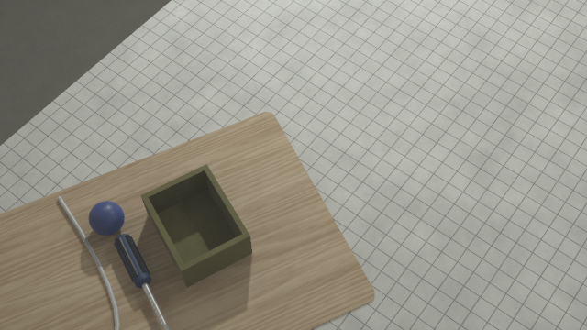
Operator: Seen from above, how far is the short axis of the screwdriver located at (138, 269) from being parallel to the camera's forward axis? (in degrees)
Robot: 60°.
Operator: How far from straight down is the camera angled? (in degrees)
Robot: 32°.
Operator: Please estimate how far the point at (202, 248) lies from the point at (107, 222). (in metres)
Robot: 0.12m.
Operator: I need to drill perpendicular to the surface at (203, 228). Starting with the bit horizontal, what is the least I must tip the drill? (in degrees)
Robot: 90°.
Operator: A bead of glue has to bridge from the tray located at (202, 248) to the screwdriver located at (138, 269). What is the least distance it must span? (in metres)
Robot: 0.03m.
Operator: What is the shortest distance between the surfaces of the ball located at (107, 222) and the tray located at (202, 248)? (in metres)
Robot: 0.03m.
